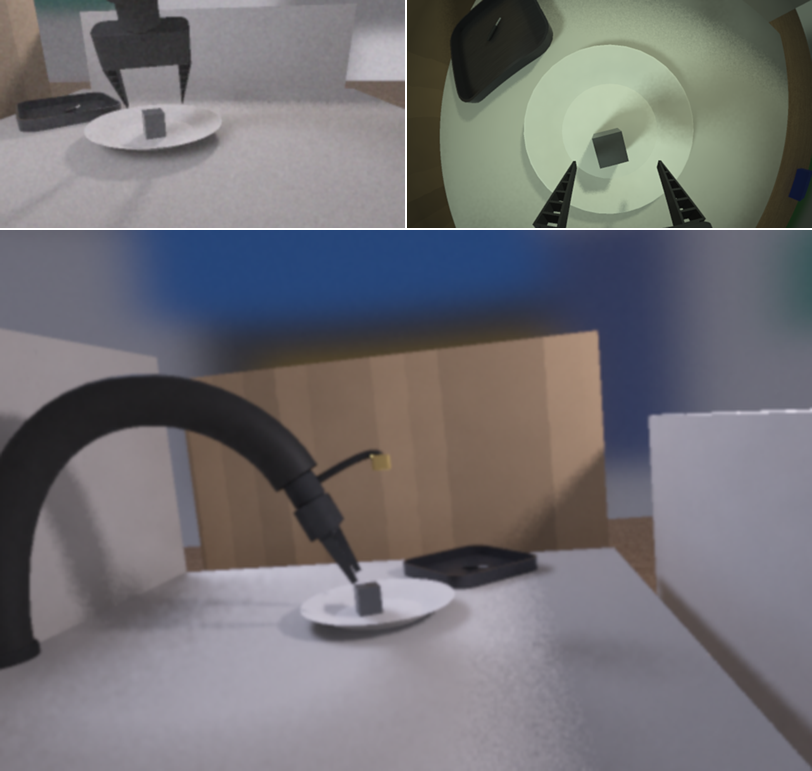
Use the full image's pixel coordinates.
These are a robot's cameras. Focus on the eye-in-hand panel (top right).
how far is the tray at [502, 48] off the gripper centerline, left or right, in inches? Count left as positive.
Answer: 7.7
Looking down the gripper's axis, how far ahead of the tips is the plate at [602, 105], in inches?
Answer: 3.3
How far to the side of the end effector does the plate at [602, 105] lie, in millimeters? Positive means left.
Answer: 18
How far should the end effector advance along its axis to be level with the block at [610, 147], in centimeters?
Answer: 2.1
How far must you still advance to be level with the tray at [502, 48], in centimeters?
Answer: 12.0
